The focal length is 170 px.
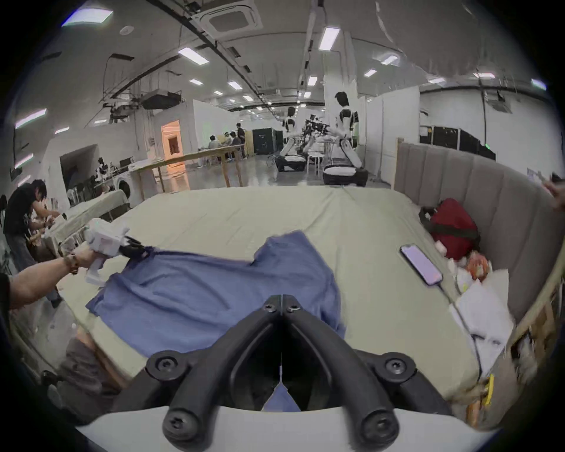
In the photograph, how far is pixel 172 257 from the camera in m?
0.448

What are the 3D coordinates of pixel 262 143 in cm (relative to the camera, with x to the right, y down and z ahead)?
(-97.8, -393.9, 727.3)

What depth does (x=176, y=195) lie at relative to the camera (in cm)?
114.5

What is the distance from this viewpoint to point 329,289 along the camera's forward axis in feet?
1.109

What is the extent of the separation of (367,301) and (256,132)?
8260mm

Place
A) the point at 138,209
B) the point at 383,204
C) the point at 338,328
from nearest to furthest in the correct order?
1. the point at 338,328
2. the point at 383,204
3. the point at 138,209

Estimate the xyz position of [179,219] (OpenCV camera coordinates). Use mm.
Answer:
(-508, -35, 725)

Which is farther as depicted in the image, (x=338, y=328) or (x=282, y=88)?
(x=282, y=88)

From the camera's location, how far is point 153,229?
64.3 cm

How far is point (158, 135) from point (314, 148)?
22.761ft

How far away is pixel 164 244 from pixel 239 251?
314 millimetres

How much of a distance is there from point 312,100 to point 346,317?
896.8cm

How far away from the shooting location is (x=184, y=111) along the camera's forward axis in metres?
5.146

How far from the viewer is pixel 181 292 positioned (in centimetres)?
33.7

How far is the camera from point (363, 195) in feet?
2.916

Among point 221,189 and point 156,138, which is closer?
point 221,189

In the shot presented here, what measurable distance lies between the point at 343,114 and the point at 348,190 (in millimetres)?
1667

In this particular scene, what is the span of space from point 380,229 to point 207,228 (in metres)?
0.668

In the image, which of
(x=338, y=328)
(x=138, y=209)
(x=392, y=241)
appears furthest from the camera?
(x=138, y=209)

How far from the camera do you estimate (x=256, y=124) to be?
23.269 feet

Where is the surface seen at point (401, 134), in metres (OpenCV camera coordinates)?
(1.943, -1.502, 1.996)

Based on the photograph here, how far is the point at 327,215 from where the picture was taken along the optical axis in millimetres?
680

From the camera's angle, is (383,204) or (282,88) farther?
(282,88)
